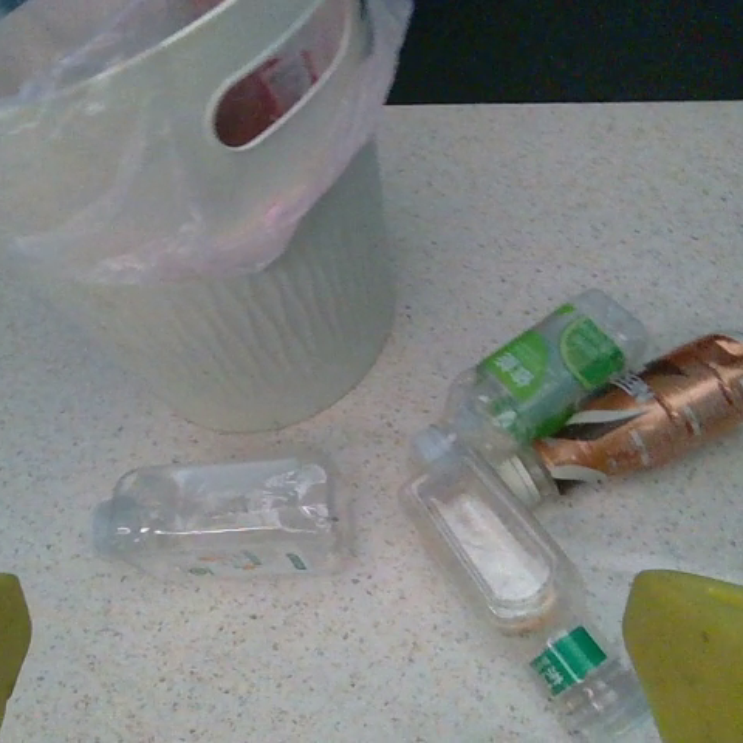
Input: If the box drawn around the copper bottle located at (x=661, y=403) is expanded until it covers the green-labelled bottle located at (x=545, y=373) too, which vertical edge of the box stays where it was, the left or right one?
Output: Right.
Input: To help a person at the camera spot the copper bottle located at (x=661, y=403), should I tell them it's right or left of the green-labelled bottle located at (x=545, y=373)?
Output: Right.
